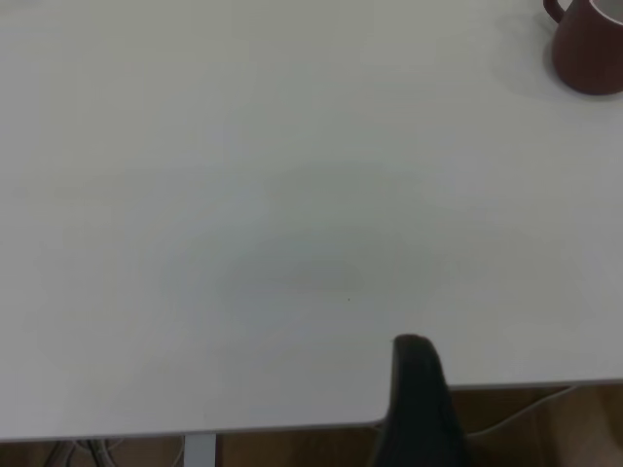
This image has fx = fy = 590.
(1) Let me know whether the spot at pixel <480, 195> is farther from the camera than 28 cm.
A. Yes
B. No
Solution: A. Yes
